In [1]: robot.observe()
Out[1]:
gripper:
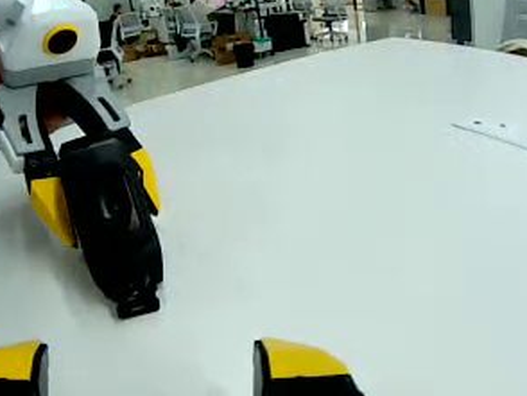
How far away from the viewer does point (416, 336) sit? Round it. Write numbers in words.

seventeen centimetres

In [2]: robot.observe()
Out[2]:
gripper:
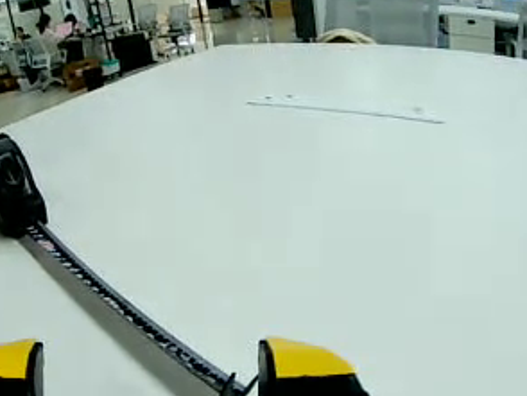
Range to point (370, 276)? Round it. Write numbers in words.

twenty-three centimetres

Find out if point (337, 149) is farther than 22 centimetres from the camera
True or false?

true

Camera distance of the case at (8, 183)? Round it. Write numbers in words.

twenty-seven centimetres

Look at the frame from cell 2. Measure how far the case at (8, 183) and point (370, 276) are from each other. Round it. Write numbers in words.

twenty-nine centimetres

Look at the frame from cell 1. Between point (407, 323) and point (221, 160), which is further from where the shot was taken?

point (221, 160)

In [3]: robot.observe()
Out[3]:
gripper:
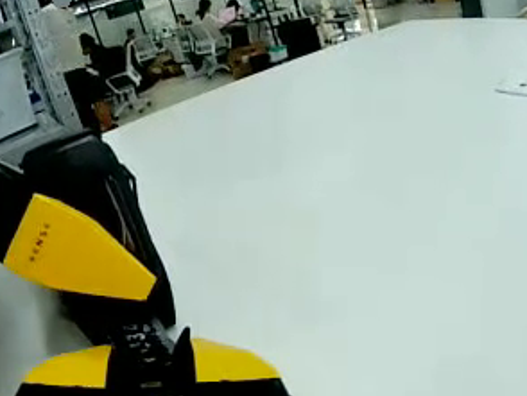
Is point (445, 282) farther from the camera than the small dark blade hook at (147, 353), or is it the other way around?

point (445, 282)

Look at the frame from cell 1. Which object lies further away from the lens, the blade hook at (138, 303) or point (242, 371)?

the blade hook at (138, 303)

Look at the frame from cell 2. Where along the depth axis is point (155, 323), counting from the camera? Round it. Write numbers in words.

twenty centimetres

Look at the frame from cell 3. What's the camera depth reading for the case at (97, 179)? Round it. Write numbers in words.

fourteen centimetres

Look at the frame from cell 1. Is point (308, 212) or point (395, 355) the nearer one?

point (395, 355)

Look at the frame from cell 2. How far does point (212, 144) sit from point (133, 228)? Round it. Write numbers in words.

eighteen centimetres

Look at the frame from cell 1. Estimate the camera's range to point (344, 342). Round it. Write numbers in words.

seventeen centimetres

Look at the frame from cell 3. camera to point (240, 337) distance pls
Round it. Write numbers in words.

fifteen centimetres

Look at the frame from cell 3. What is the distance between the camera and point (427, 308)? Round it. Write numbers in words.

fourteen centimetres

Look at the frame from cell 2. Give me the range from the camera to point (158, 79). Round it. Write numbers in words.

eighty-one centimetres

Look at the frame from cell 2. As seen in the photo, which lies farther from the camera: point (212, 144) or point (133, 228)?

point (212, 144)

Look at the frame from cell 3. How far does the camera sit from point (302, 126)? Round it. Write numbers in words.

thirty-six centimetres

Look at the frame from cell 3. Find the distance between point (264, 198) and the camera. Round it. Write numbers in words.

twenty-five centimetres

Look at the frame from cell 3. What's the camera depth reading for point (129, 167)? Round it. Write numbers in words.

thirty-six centimetres

